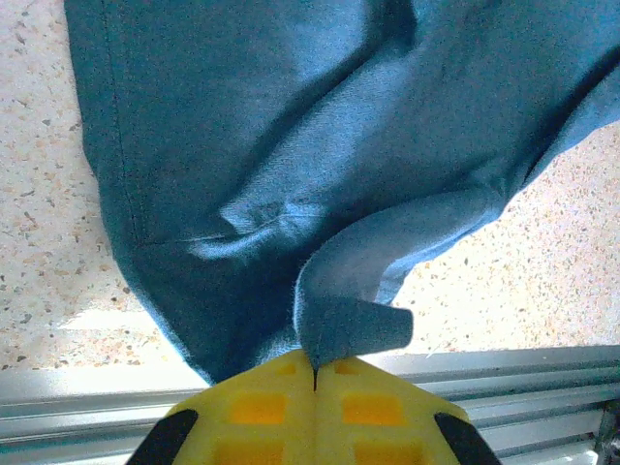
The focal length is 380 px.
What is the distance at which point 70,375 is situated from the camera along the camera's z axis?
0.531 feet

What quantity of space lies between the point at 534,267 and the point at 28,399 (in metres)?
0.310

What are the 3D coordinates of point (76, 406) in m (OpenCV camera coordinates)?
(-0.103, 0.077, 0.165)

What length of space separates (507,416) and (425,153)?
223 millimetres

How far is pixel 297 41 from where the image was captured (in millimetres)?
175

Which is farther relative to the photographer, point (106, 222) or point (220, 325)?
point (220, 325)

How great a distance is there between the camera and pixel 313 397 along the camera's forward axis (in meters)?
0.068

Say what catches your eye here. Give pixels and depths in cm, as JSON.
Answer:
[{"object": "blue cloth", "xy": [291, 145], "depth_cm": 17.5}]

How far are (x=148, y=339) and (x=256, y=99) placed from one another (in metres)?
0.121

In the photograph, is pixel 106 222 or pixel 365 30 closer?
pixel 106 222

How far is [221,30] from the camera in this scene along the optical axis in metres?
0.162

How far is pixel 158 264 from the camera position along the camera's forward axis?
0.538ft

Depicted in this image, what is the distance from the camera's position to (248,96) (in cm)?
17.1

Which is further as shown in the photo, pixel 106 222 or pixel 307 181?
pixel 307 181

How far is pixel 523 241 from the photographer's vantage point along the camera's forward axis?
10.47 inches

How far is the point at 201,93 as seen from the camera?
16.2 cm

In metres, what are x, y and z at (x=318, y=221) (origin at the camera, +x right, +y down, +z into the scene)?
(0.004, -0.005, 0.189)
